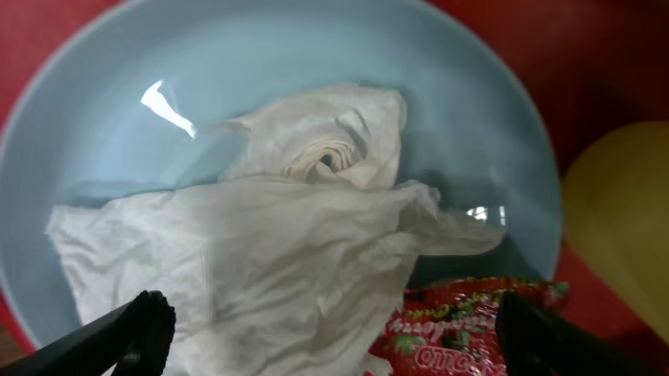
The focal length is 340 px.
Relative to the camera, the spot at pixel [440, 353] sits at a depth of thirteen centimetres.
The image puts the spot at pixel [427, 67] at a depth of eleven centimetres.
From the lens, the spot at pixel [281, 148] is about eleven centimetres away.
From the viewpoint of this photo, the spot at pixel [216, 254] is eleven centimetres away.
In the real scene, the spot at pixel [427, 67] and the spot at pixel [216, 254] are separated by nine centimetres, point to point.
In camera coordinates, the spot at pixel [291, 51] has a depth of ten centimetres.
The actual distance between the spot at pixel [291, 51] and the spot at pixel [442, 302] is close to ten centimetres.
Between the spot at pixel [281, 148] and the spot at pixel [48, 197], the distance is eight centimetres.
